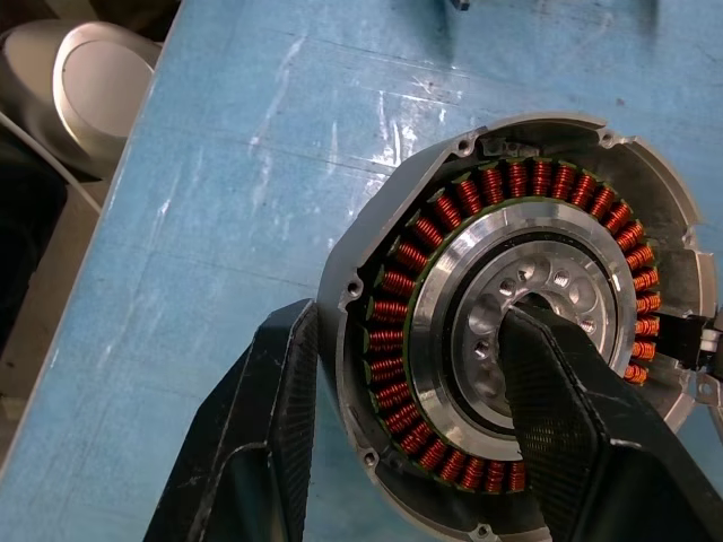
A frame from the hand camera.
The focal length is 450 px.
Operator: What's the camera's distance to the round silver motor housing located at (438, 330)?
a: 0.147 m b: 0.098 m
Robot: b: 0.098 m
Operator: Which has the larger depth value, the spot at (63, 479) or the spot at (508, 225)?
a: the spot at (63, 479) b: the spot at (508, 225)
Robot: a: the spot at (63, 479)
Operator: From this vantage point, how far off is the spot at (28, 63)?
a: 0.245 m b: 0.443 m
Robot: a: 0.245 m
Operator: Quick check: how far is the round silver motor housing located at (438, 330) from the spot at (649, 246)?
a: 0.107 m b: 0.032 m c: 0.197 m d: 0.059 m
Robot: d: 0.059 m
